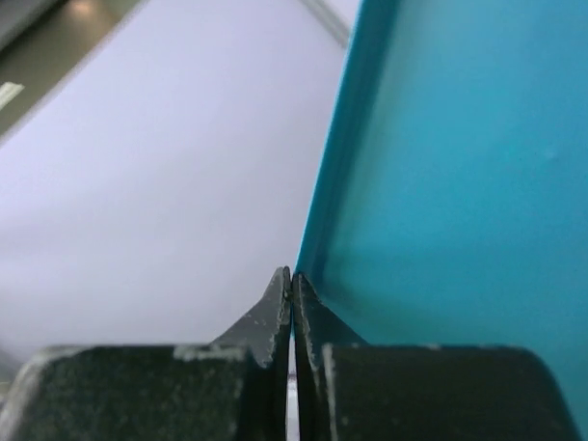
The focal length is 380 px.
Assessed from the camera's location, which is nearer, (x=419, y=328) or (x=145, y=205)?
(x=419, y=328)

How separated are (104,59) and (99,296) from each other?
46.0 centimetres

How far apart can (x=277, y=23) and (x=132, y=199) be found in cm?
46.2

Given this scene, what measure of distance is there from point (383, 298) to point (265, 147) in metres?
0.67

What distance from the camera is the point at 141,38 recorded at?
746 mm

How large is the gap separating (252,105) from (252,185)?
164 millimetres

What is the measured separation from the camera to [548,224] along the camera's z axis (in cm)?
12.4

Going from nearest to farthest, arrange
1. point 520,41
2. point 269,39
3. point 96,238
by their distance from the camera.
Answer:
point 520,41, point 96,238, point 269,39

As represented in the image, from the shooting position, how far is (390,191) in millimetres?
139

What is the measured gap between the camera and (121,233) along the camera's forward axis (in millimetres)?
725

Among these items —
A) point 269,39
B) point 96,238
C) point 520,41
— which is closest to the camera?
point 520,41

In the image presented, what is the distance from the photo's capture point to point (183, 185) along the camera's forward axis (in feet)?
2.45

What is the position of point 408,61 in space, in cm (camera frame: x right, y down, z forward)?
(4.1, -5.6, 13.4)

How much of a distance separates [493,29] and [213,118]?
0.69m

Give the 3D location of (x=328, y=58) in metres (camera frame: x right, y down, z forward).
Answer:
(0.073, -0.343, 0.803)

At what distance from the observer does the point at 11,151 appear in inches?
27.98

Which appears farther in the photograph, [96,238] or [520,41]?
[96,238]

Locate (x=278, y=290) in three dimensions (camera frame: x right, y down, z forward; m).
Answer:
(-0.005, 0.022, 0.117)

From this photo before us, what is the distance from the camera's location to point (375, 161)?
0.14 meters

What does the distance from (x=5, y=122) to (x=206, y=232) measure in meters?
1.60

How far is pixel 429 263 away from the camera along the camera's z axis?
0.14 metres

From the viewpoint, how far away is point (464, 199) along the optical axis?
132 mm

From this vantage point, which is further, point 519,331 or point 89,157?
point 89,157
